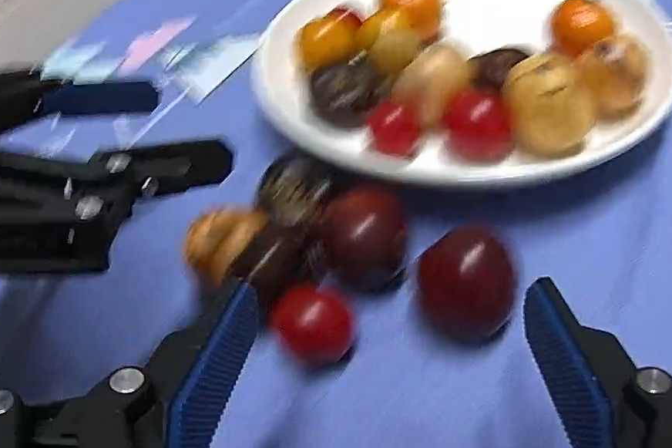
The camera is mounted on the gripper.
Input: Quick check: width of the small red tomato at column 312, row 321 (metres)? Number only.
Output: 0.032
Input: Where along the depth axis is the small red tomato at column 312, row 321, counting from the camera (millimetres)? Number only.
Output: 162
